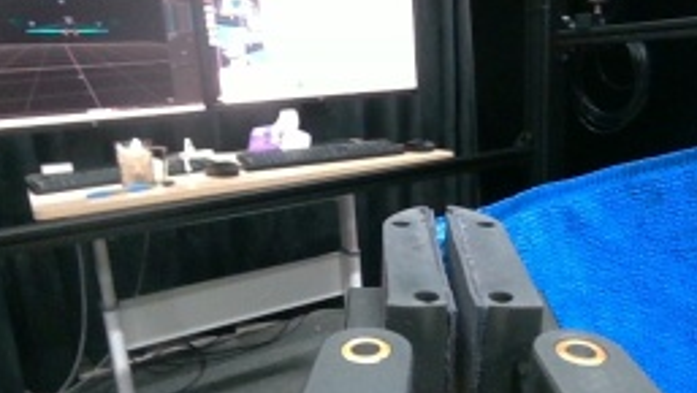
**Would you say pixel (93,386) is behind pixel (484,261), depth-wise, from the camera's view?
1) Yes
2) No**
1

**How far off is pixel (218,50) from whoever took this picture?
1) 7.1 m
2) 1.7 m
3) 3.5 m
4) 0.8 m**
2

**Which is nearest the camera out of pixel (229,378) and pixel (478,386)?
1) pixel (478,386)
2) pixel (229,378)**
1

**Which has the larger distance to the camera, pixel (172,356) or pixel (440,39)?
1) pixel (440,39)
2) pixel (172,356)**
1

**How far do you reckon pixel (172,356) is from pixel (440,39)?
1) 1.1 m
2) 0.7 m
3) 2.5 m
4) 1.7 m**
4

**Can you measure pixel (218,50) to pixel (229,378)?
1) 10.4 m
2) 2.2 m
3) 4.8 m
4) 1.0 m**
4

